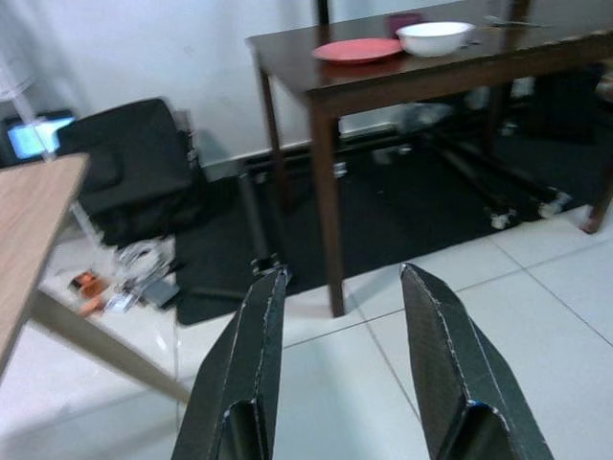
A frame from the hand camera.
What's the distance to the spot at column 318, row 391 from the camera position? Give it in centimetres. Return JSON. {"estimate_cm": 89.6}
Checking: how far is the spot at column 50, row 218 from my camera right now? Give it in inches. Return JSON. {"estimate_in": 16.4}
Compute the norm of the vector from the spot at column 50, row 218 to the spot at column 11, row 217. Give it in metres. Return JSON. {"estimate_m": 0.050}
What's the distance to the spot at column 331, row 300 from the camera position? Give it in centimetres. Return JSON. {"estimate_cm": 102.6}
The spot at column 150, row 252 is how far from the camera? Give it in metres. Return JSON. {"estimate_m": 1.342}
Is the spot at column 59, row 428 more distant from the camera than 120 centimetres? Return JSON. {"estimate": false}
